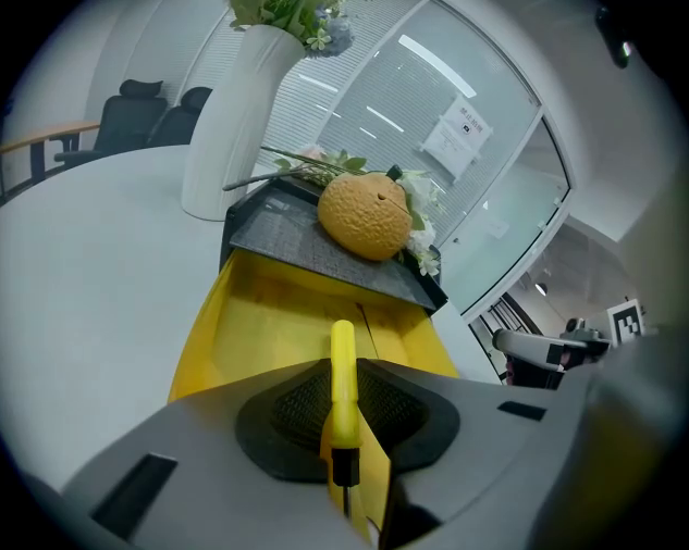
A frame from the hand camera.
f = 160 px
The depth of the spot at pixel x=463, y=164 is 32 inches.
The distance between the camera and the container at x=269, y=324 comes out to 5 inches.
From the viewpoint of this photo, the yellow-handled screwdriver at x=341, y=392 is 4 inches away.
